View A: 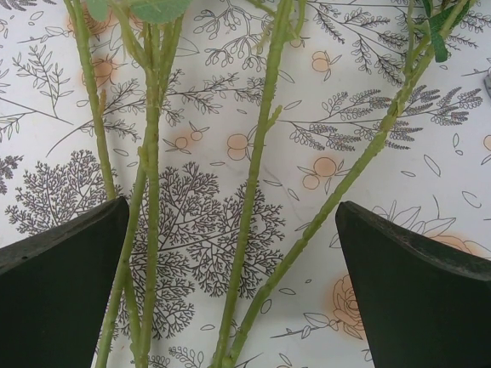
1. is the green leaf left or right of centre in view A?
left
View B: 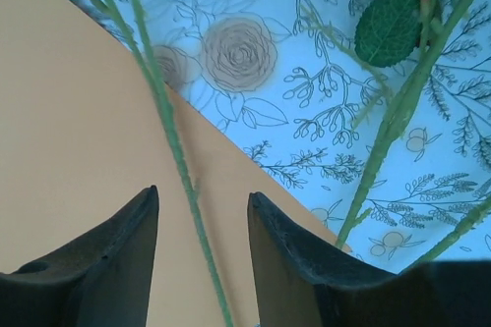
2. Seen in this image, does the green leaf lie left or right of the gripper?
right
